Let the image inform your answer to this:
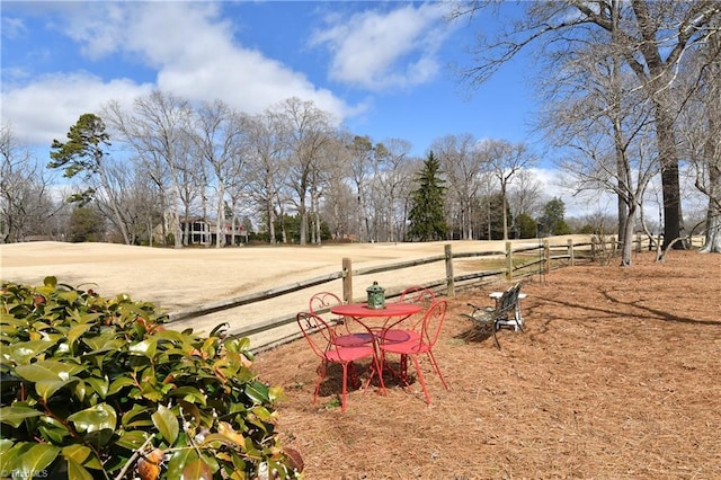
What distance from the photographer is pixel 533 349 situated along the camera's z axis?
5.52 metres

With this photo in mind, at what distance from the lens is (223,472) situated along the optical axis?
3.68ft

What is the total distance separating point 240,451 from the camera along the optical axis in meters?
1.21

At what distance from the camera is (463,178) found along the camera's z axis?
55.6 m

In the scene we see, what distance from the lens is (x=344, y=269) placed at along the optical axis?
7191 mm

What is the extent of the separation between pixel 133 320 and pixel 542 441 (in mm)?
3011

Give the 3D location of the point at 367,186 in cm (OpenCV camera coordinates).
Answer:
(97, -706, 5622)

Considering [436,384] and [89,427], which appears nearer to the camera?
[89,427]

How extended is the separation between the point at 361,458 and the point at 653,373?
345 cm

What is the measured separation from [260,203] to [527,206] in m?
39.4

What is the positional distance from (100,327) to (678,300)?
8.73m

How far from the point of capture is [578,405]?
3916 mm

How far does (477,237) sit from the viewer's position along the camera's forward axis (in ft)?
196

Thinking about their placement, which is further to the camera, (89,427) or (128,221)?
(128,221)

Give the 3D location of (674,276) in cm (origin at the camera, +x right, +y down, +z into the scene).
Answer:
(746, 87, 1014)

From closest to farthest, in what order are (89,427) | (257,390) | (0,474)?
(0,474) < (89,427) < (257,390)

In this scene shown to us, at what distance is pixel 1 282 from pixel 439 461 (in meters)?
3.16

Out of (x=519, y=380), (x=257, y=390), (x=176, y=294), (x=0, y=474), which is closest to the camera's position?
(x=0, y=474)

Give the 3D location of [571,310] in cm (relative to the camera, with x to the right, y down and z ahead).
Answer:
(356, 119, 718)

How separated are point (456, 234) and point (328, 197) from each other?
2205 cm

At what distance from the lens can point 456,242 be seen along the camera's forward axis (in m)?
37.6

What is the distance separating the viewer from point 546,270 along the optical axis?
1212 centimetres

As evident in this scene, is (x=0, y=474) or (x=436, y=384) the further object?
(x=436, y=384)
